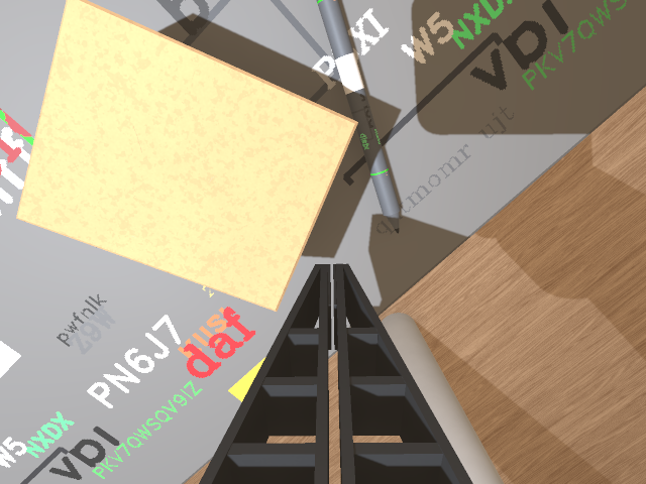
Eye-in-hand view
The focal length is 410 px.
Operator: So is the pen at 359,108 left of the fingers, or right of them?
Robot: right
Operator: how much do i slide the jaws over and up or down so they're lined up on the box at 178,157
Robot: left: 0.042 m / up: 0.035 m
Operator: How far is the point at 281,13 displaced vertically from the end effector's aim, in the end effector frame?
Robot: up: 0.067 m
Operator: distance camera the box at 178,157
Robot: approximately 0.112 m
Operator: Left/right offset of the point at 75,188 with respect to the end effector?
Robot: left: 0.071 m
Operator: Which way is the point at 80,210, left or right of the gripper jaws?
Robot: left
